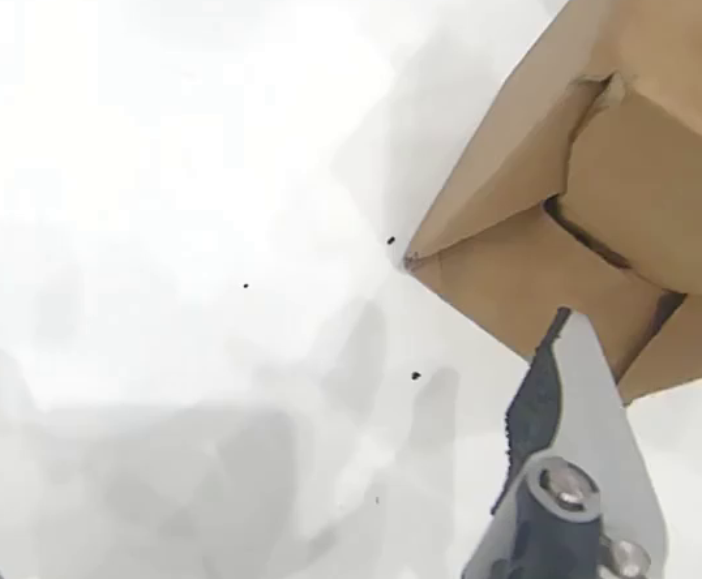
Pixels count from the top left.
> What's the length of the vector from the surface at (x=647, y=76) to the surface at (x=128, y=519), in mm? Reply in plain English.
The surface at (x=647, y=76) and the surface at (x=128, y=519) sit about 143 millimeters from each other.
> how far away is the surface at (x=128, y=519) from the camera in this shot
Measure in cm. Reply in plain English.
From the viewpoint of this photo, the surface at (x=128, y=519) is 14.7 centimeters away.
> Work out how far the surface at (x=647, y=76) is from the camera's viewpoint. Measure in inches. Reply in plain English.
The surface at (x=647, y=76) sits 4.5 inches from the camera.
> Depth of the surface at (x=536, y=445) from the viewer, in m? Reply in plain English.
The range from the camera to the surface at (x=536, y=445) is 0.102 meters.
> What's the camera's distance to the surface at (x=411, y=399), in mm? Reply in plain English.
The camera sees the surface at (x=411, y=399) at a depth of 179 millimeters.
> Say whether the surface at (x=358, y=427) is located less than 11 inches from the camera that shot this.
yes
